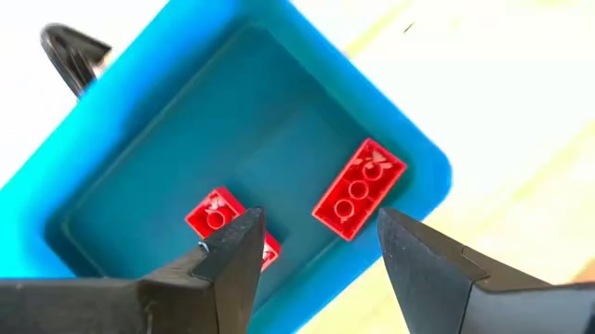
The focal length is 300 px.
Which side of the jaws is the blue bin at pixel [232, 105] on in the picture, left or right? Answer: Left
Moving left or right — which one takes the gripper away from the red block at pixel [375, 168]? Answer: Left
On the screen, which way vertically is the blue bin at pixel [232, 105] from the red block at pixel [375, 168]? Up or down? Answer: Up
